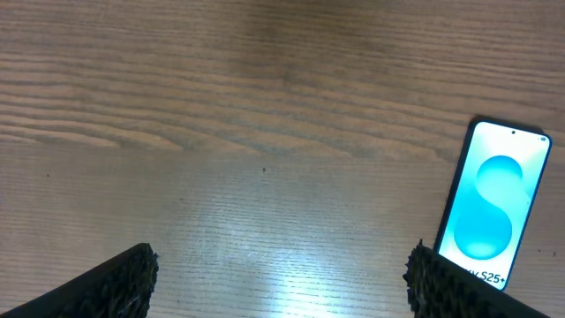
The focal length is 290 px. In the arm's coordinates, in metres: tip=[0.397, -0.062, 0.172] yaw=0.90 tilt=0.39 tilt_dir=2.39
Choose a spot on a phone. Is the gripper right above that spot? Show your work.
Phone: at (505, 153)
Where the gripper would land: (277, 182)
Offset right in the image ~ 0.211 m
Offset up in the image ~ 0.030 m
Image right, in the arm's axes = (cos(yaw), sin(yaw)) = (cos(0.90), sin(0.90)) = (0.622, 0.783)
Image up, in the arm's axes = (-sin(yaw), cos(yaw)) = (-0.783, 0.622)
Move = offset right * image right + offset up * image up = 0.211 * (0.622, 0.783) + 0.030 * (-0.783, 0.622) = (0.108, 0.184) m
Target = tip + move = (0.397, -0.062) + (0.108, 0.184) = (0.505, 0.122) m
Distance to move = sqrt(0.108**2 + 0.184**2) = 0.213 m
Lined up (within 0.02 m)? 0.213 >= 0.02, so no
